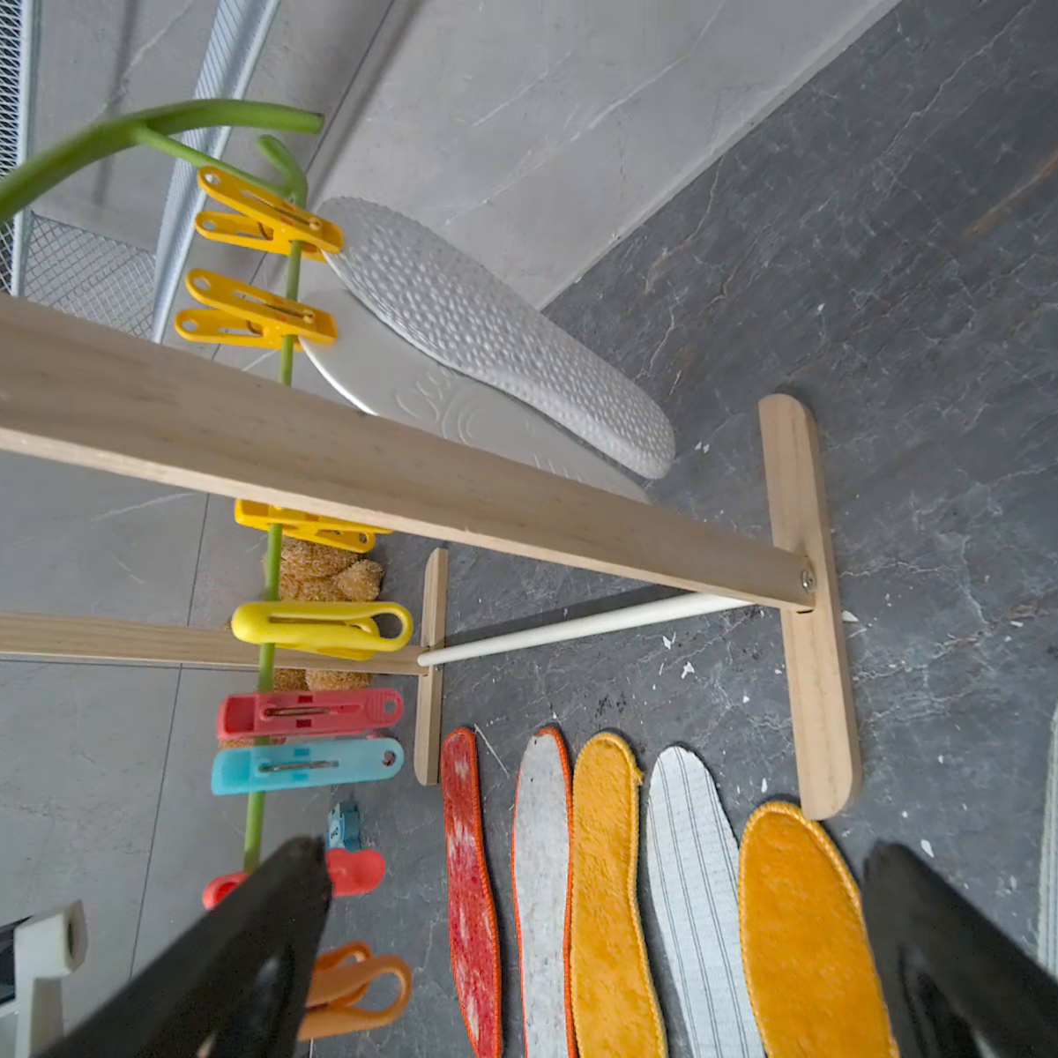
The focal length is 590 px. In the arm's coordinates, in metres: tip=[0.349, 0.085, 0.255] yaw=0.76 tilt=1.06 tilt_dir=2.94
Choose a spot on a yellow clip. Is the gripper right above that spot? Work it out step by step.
Yellow clip: pixel (331, 629)
Going straight down, the gripper lands at: (1009, 796)
Offset right in the image ≈ -0.141 m
Offset up in the image ≈ 0.053 m
Image right, in the arm's axes = (cos(yaw), sin(yaw)) = (cos(0.76), sin(0.76)) = (0.725, 0.689)
Image up, in the arm's axes = (-sin(yaw), cos(yaw)) = (-0.689, 0.725)
Move = offset right × image right + offset up × image up = -0.141 × (0.725, 0.689) + 0.053 × (-0.689, 0.725) = (-0.139, -0.059) m
New position = tip + move = (0.349, 0.085) + (-0.139, -0.059) = (0.210, 0.026) m
Distance to move = √((-0.139)² + (-0.059)²) = 0.151 m
Lined up (within 0.02 m)? 0.151 ≥ 0.02, so no
